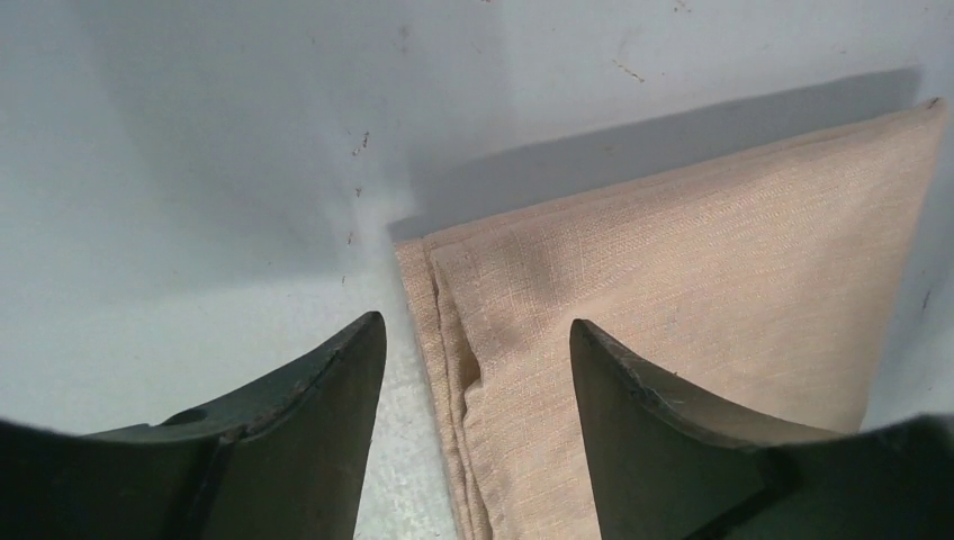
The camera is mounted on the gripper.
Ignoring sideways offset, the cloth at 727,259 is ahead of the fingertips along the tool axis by 6 cm.
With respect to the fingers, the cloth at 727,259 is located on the right.
